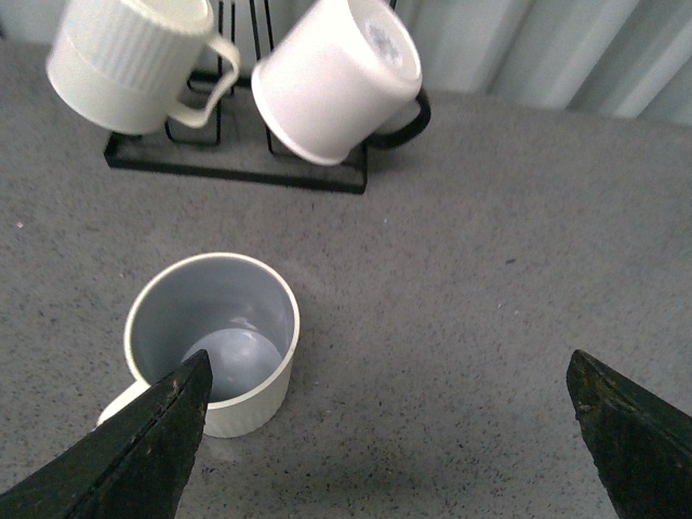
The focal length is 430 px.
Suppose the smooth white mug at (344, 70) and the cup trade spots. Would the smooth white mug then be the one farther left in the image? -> yes
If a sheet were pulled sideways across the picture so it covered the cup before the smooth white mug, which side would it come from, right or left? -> left
